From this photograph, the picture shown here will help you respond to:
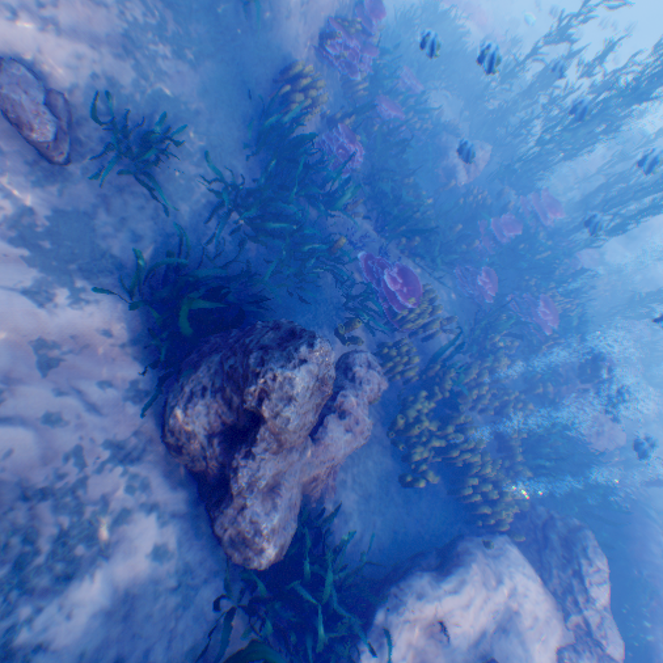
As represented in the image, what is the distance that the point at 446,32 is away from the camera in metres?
17.6

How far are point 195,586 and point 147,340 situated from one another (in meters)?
3.01

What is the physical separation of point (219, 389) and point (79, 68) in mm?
4887

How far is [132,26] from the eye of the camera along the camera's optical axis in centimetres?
611

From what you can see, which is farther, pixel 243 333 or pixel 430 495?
pixel 430 495

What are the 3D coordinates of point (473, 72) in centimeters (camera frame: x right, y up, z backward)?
(612, 1121, -1771)

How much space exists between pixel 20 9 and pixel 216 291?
4243 millimetres

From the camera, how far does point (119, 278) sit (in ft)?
18.9

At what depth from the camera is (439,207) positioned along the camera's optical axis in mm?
12494

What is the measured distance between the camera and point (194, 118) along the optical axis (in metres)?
7.00

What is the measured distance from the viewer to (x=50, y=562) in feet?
12.5

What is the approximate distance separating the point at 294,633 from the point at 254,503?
5.82ft

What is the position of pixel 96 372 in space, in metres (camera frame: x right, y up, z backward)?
(-2.82, -0.48, -4.99)

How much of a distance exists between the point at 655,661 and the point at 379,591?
6.11 metres

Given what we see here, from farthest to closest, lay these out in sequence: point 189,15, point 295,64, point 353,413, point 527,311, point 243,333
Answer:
point 527,311, point 295,64, point 189,15, point 353,413, point 243,333

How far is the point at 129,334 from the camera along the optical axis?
18.0 ft

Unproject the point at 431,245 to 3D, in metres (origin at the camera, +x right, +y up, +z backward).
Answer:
(2.66, 2.32, -11.14)

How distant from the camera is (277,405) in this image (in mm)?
4449

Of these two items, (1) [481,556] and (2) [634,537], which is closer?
(1) [481,556]

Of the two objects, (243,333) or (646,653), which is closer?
(243,333)

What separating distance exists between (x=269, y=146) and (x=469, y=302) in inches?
267

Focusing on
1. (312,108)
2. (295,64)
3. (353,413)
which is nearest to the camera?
(353,413)

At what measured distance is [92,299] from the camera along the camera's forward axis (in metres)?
5.37
